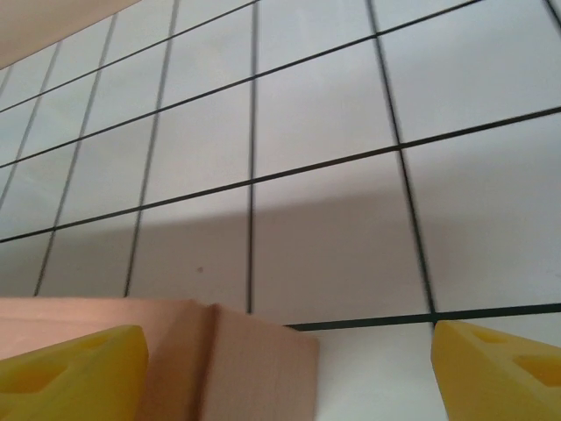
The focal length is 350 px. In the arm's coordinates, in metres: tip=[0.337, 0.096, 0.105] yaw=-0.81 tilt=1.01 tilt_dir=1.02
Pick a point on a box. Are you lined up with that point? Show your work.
Box: pixel (246, 368)
Where the gripper would land if lowered straight down: (361, 367)
Gap right in the image ≈ -0.020 m
Gap up in the image ≈ -0.005 m
Image right, in the arm's axes = (cos(yaw), sin(yaw)) = (cos(-0.81), sin(-0.81)) = (0.689, -0.724)
Image up, in the arm's axes = (-sin(yaw), cos(yaw)) = (0.724, 0.689)
Move = gap right × image right + gap up × image up = -0.020 × (0.689, -0.724) + (-0.005) × (0.724, 0.689) = (-0.017, 0.011) m
Target = tip + move = (0.337, 0.096) + (-0.017, 0.011) = (0.320, 0.107) m
Length of the move = √((-0.017)² + 0.011²) = 0.02025 m
Lined up (within 0.02 m)? 0.02025 ≥ 0.02, so no
